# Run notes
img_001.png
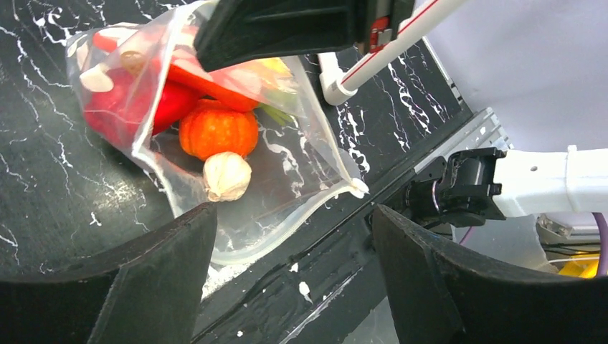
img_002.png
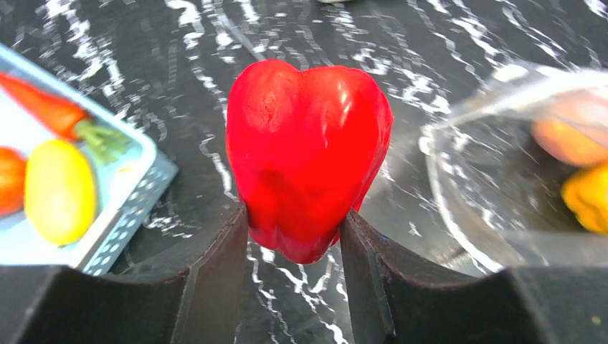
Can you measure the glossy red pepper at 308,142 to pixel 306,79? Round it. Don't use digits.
Two centimetres.
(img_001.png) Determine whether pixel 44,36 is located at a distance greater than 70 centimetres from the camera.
No.
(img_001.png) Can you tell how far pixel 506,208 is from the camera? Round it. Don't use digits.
Thirty-four centimetres.
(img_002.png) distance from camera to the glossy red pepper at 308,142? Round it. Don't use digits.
Eleven centimetres.
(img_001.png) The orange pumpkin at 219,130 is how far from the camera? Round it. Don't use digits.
Twenty-nine centimetres.
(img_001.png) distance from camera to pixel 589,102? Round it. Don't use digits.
Forty-nine centimetres.
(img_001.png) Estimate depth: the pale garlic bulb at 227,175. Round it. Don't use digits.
Twenty-eight centimetres.
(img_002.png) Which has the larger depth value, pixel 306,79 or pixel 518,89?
Pixel 518,89.
